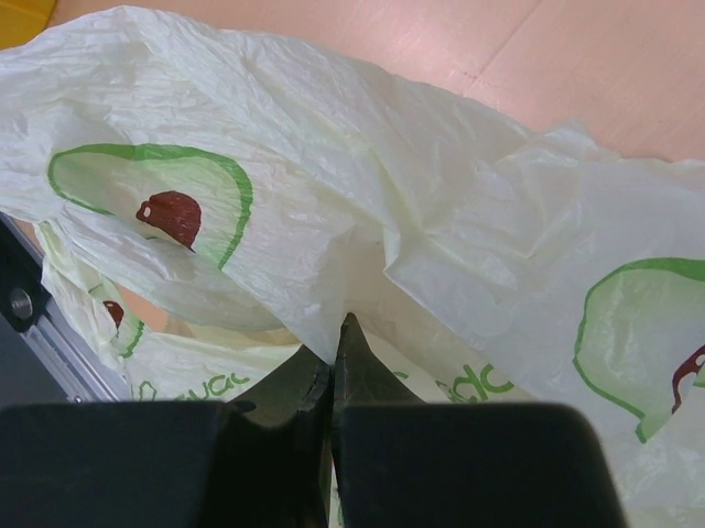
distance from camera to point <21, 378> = 0.428 meters
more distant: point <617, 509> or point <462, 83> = Point <462, 83>
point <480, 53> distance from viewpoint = 0.222 meters
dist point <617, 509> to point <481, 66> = 0.232 meters
